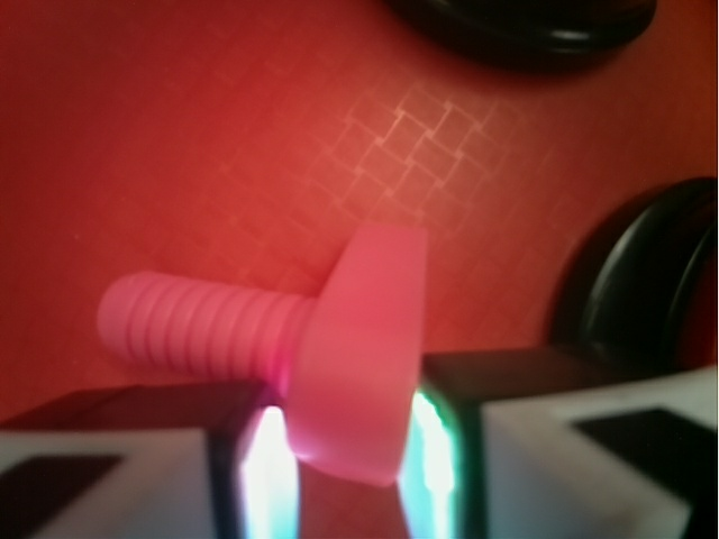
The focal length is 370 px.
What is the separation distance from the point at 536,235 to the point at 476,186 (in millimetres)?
17

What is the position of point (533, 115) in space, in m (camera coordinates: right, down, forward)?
(0.044, -0.037, 0.083)

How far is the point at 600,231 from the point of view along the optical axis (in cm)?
8.3

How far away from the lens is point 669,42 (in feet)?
0.28

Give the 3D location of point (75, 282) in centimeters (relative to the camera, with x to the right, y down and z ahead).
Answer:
(-5.8, 0.2, 7.8)

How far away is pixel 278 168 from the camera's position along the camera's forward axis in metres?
0.08

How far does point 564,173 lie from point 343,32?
0.198 feet

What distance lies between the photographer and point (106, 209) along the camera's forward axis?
0.08 metres

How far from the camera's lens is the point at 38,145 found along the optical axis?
78 millimetres

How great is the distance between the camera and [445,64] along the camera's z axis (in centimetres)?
8.3

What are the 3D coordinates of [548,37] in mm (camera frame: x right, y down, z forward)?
(44, -50, 74)

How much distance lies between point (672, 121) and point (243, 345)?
0.12 metres

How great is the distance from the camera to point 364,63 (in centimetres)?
8.2

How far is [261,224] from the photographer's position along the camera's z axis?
0.263ft

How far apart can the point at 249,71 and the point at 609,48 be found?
0.08 metres

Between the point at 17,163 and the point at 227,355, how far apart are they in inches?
2.64

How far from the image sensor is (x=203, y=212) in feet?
0.26

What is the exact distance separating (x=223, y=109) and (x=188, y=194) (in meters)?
0.02
